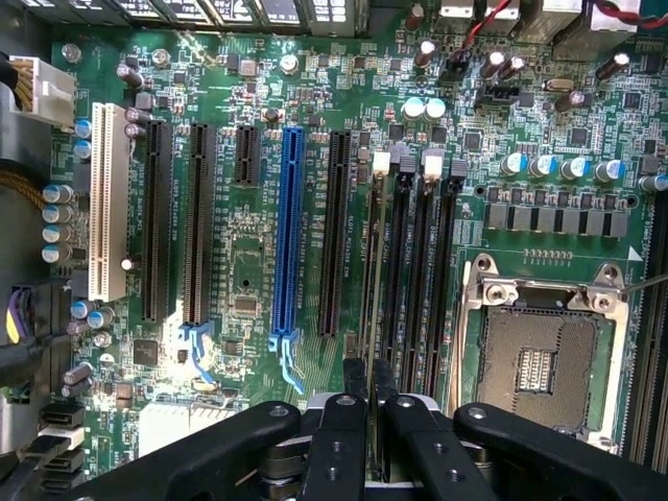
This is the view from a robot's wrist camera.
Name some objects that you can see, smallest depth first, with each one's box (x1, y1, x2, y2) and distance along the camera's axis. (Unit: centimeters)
1. white power connector: [9, 55, 76, 129], 17.0 cm
2. green computer motherboard: [52, 19, 668, 477], 18.1 cm

